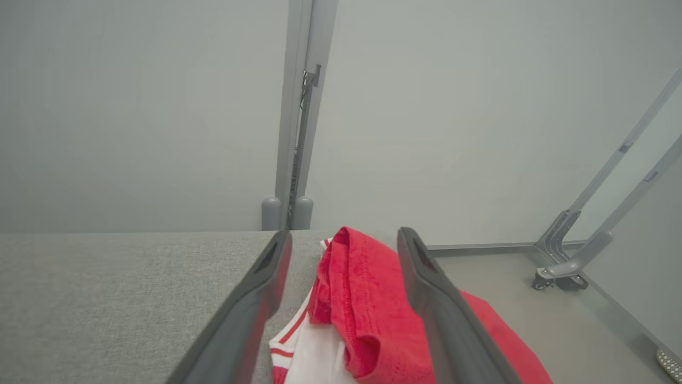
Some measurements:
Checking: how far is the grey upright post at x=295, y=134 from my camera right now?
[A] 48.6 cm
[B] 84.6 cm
[A] 48.6 cm

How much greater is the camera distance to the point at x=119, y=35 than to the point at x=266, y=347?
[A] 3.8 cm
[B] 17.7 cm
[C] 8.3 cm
[B] 17.7 cm

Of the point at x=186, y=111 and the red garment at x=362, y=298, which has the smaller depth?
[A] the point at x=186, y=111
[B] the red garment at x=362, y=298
[B] the red garment at x=362, y=298

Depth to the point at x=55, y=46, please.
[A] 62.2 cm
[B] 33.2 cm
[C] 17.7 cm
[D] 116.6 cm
[B] 33.2 cm

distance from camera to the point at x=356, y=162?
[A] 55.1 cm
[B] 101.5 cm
[A] 55.1 cm

